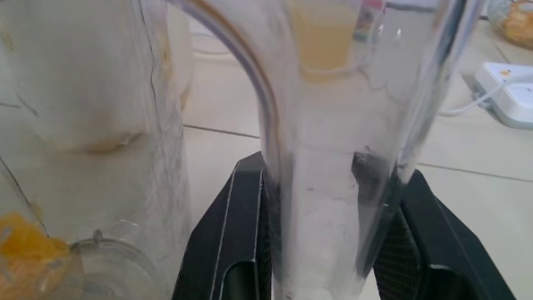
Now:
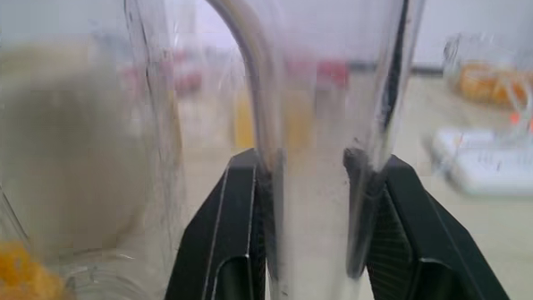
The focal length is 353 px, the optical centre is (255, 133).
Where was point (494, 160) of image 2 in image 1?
out of view
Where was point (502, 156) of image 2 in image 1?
out of view
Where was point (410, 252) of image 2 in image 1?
on the gripper
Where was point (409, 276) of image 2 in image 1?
on the gripper
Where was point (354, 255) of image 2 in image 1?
on the gripper
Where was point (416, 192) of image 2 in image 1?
on the gripper
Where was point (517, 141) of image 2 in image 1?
out of view
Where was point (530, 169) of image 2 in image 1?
out of view
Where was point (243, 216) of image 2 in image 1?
on the gripper
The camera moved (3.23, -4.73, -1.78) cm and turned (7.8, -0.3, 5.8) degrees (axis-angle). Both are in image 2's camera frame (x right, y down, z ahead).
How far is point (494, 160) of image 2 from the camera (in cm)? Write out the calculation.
Same point in image 1: out of view, so can't triangulate
Estimated depth: about 34.3 cm
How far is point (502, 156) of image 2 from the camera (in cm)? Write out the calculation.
Same point in image 1: out of view, so can't triangulate
Estimated depth: about 35.0 cm
